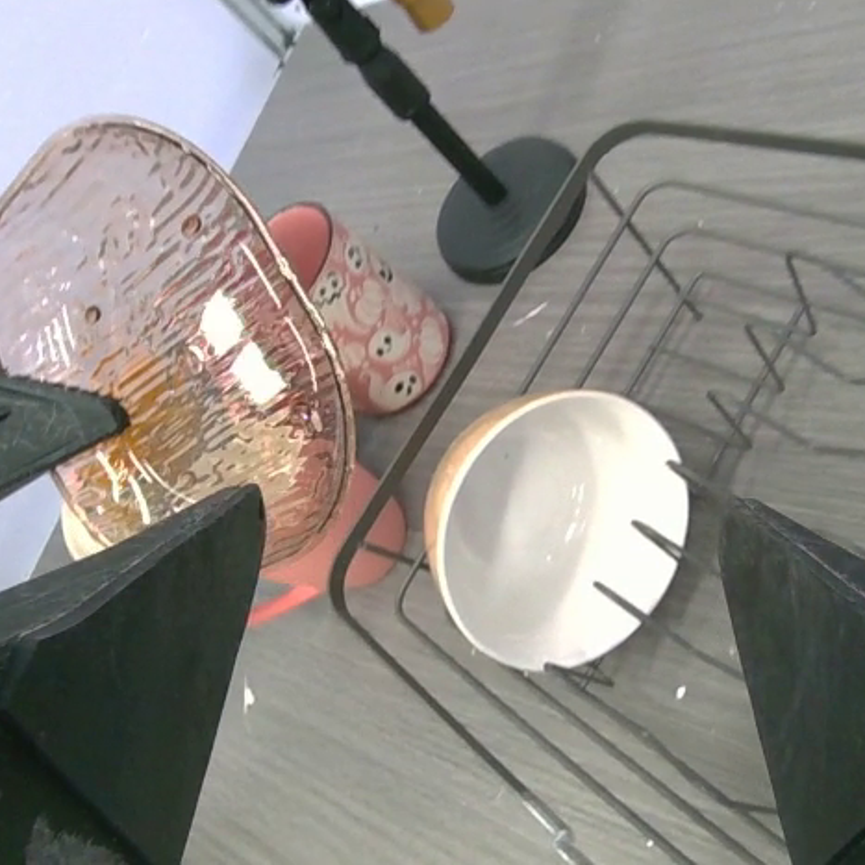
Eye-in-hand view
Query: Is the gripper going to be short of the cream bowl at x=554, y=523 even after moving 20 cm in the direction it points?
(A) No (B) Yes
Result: (A) No
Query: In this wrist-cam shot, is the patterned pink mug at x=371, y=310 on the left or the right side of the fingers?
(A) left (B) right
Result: (A) left
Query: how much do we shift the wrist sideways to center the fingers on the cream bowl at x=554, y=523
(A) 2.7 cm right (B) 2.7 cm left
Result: (A) 2.7 cm right
